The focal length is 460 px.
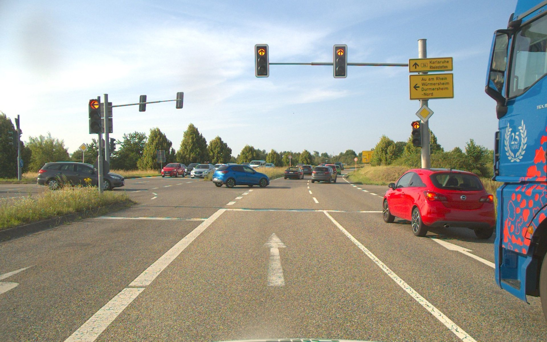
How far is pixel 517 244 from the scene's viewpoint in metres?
4.66

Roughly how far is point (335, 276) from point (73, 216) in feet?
28.8

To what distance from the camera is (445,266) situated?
7.26 m

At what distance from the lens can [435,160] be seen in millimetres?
42666

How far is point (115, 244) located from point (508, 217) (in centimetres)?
686

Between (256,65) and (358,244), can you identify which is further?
(256,65)

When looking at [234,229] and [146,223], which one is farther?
[146,223]

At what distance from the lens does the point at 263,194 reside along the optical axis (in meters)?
23.4

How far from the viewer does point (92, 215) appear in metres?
13.3

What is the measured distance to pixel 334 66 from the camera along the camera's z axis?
70.3ft

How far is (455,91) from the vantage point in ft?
68.9

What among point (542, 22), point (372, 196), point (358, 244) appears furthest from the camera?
point (372, 196)

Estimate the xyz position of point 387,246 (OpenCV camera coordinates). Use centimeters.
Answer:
(210, 144, 883)

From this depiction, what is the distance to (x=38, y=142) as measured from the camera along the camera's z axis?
7142 cm

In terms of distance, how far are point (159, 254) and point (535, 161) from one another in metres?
5.80

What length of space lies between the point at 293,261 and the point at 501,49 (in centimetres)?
419

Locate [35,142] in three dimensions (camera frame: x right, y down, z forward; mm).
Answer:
(-40949, -4080, 77669)

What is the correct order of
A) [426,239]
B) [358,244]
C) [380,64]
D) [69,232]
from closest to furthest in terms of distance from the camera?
[358,244], [426,239], [69,232], [380,64]

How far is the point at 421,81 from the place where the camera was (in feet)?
69.6

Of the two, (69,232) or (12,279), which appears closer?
(12,279)

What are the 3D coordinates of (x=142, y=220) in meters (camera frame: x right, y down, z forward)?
(-3.69, 1.36, 12.53)

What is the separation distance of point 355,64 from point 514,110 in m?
17.3

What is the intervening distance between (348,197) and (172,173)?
30.3m
